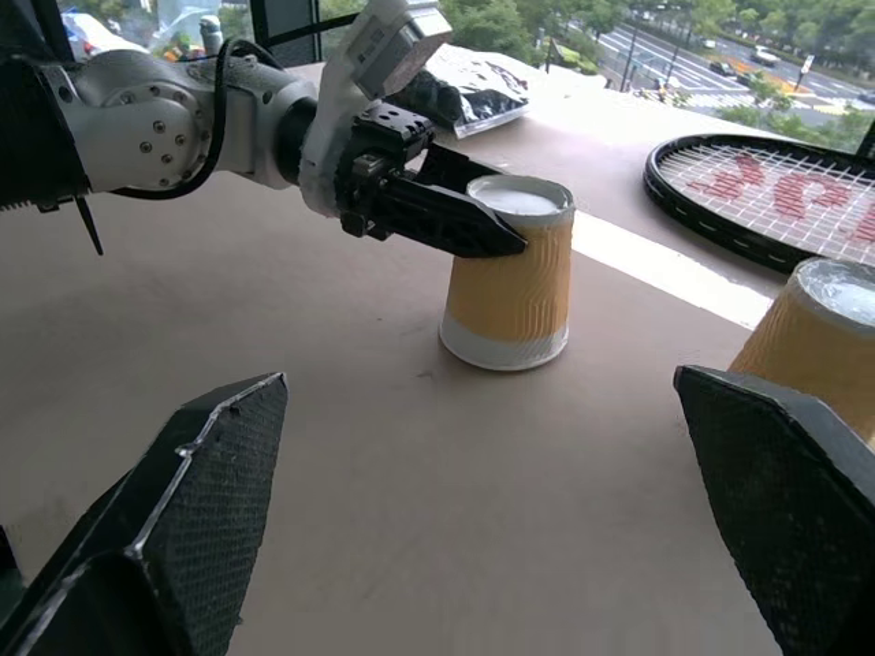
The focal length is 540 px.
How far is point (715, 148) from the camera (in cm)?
53.3
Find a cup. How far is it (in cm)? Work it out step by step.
Position in the image: (510, 279)
Opposite edges: (496, 371), (533, 178)
Size in the image = √((533 − 496)² + (371 − 178)²) = 197 px
True size ≈ 10.1 cm
Distance = focal length × true size / size in the image = 540 × 10.1 / 197 = 27.7 cm
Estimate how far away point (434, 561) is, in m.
0.203
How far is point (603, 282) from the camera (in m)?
0.359
